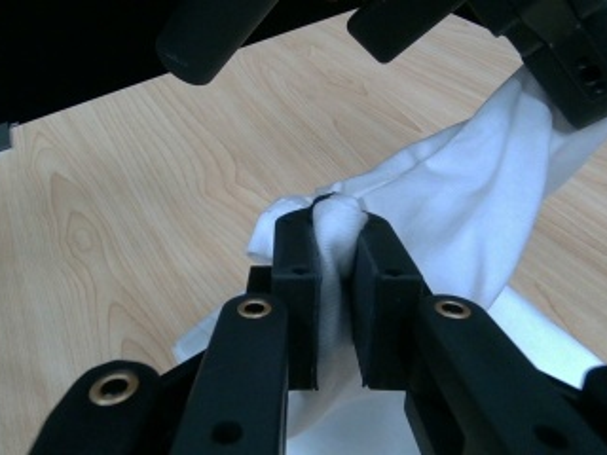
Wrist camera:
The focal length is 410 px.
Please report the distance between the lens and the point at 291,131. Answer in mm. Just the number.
364
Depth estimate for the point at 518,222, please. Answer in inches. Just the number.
4.7
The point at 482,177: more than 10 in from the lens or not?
No.
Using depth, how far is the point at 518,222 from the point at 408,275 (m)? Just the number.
0.060
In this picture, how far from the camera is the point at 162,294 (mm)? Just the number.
257
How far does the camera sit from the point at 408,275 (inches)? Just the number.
3.0
